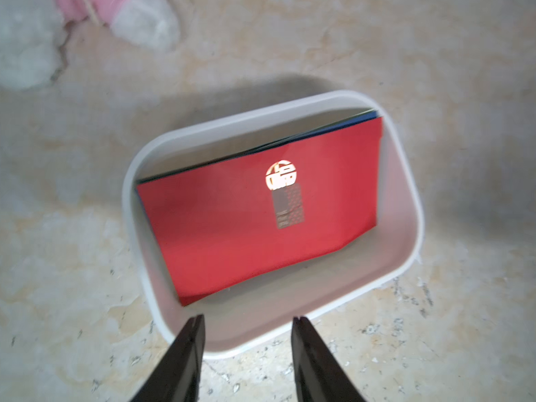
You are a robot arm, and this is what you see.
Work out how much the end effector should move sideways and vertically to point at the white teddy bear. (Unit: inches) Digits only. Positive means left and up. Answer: +7.7, +4.7
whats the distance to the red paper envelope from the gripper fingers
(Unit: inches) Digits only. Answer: 4.0
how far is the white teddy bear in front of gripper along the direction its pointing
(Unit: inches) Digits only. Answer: 6.2
